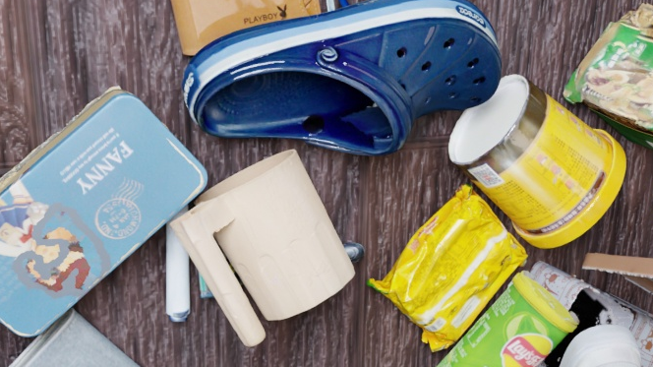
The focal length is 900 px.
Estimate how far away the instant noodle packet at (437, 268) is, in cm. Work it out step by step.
Opposite edges: (498, 217), (402, 314)
Physical size parallel to the image plane ~ 12.3 cm
Apparent size = sqrt((498 - 402)**2 + (314 - 217)**2) = 136 px
Distance from the camera = focal length * physical size / apparent size = 900 * 12.3 / 136 = 81.4 cm
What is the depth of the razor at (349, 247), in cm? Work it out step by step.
Opposite edges: (199, 288), (364, 250)
Physical size parallel to the image plane ~ 13.8 cm
Apparent size = sqrt((364 - 199)**2 + (288 - 250)**2) = 169 px
Distance from the camera = focal length * physical size / apparent size = 900 * 13.8 / 169 = 73.5 cm
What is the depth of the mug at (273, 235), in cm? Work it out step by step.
Opposite edges: (227, 178), (309, 310)
Physical size parallel to the image plane ~ 11.4 cm
Apparent size = sqrt((309 - 227)**2 + (310 - 178)**2) = 155 px
Distance from the camera = focal length * physical size / apparent size = 900 * 11.4 / 155 = 66.2 cm
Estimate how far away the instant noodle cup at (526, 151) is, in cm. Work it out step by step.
Opposite edges: (467, 109), (582, 235)
Physical size parallel to the image plane ~ 14.7 cm
Apparent size = sqrt((582 - 467)**2 + (235 - 109)**2) = 171 px
Distance from the camera = focal length * physical size / apparent size = 900 * 14.7 / 171 = 77.4 cm
